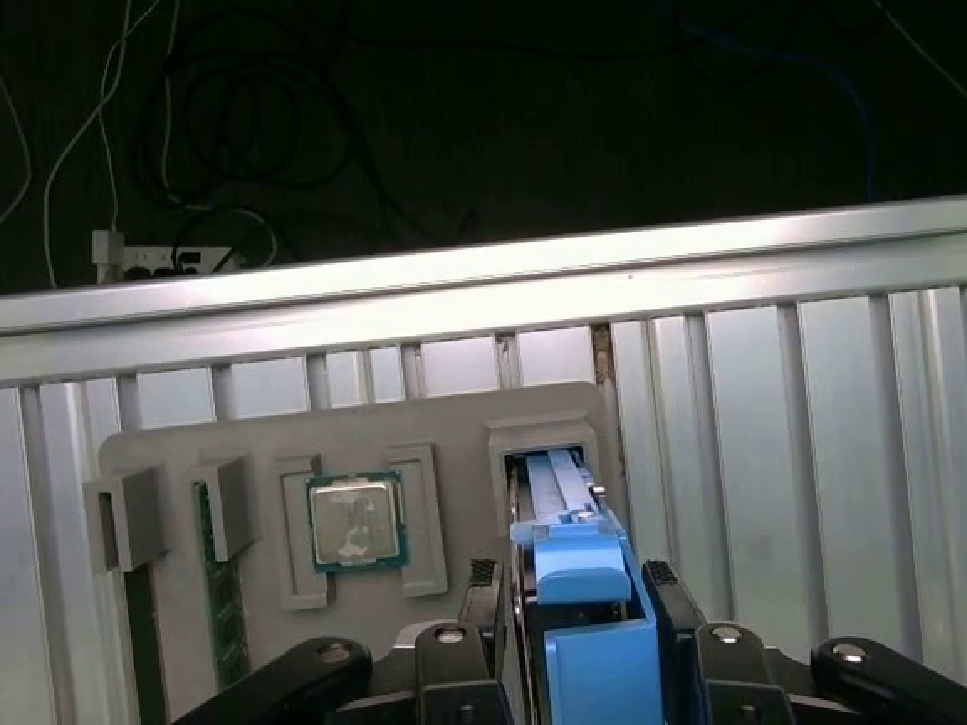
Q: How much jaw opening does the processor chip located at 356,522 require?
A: About 0.036 meters.
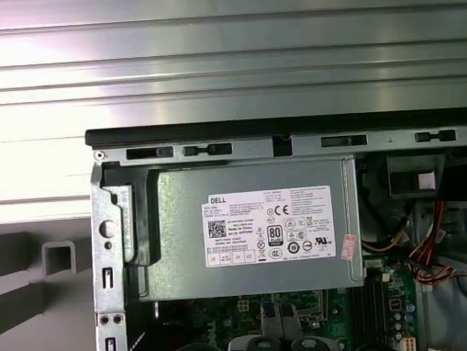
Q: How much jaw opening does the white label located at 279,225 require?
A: About 0.041 meters.
